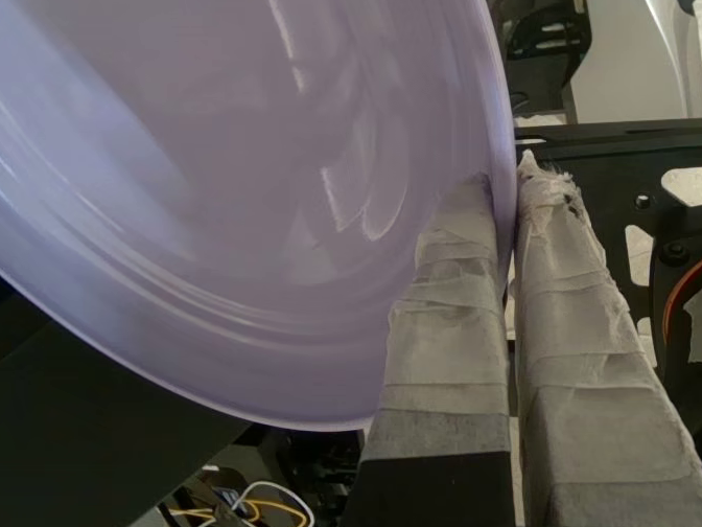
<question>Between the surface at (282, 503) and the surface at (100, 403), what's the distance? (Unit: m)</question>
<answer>0.184 meters.</answer>
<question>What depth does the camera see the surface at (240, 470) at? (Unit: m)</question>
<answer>0.438 meters.</answer>
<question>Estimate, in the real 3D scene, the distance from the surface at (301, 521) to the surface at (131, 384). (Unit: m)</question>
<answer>0.193 meters.</answer>
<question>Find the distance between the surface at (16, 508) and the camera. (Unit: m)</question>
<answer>0.290 meters.</answer>
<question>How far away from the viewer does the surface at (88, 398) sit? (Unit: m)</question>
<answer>0.294 meters.</answer>
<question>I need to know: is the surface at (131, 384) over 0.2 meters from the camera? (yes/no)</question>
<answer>Yes.</answer>
